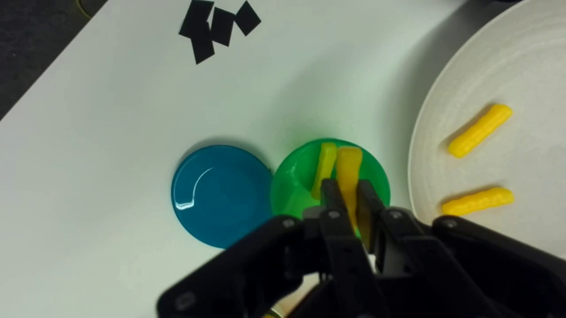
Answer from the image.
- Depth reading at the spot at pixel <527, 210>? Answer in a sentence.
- The depth of the spot at pixel <527, 210> is 10.9 in.
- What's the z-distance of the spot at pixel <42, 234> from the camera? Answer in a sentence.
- The spot at pixel <42, 234> sits 13.0 in from the camera.
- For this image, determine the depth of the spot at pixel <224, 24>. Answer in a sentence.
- The depth at the spot at pixel <224, 24> is 10.7 in.
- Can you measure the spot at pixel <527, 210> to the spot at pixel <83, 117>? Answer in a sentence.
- The spot at pixel <527, 210> and the spot at pixel <83, 117> sit about 15.8 in from each other.
